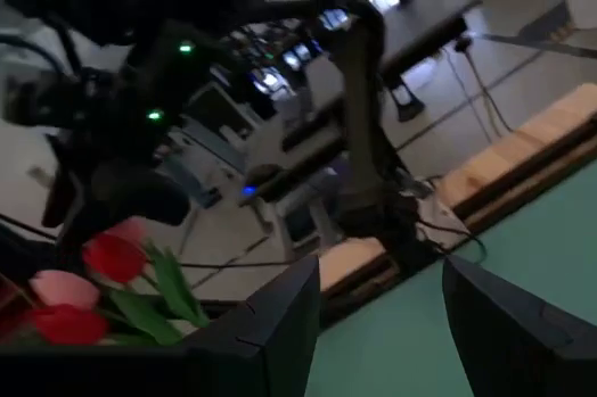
Q1. What does the arm have to do, in the gripper's frame, to bring its fingertips to the leaf seen at x=132, y=305? Give it in millimetres.
A1. The leaf seen at x=132, y=305 is 205 millimetres to the left, 142 millimetres down and 181 millimetres forward.

Q2. Quick one: in the hand's frame, is the pink tulip seen at x=62, y=288 up or down from the tool line, and how far? Give it in millimetres.
A2. 104 millimetres down.

Q3. What's the along-axis gap between the gripper tips and the pink tulip seen at x=62, y=288? Give it in millimetres.
A3. Around 149 millimetres forward.

Q4. Where's the pink tulip seen at x=62, y=288 relative to the claw, left or right?
A4. Left.

